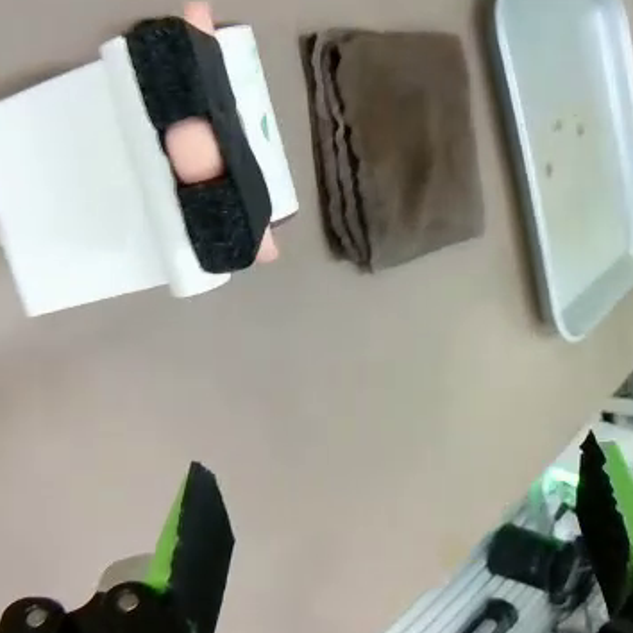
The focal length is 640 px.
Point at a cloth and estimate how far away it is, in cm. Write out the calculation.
Position in the image: (394, 140)
Endpoints: (381, 33), (408, 259)
Span in pixels = √((408 − 381)² + (259 − 33)²) = 228 px
True span ≈ 16.7 cm
Distance = focal length × true span / span in pixels = 640 × 16.7 / 228 = 46.9 cm
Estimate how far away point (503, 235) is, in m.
0.582
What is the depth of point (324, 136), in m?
0.410
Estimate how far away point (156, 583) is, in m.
0.102
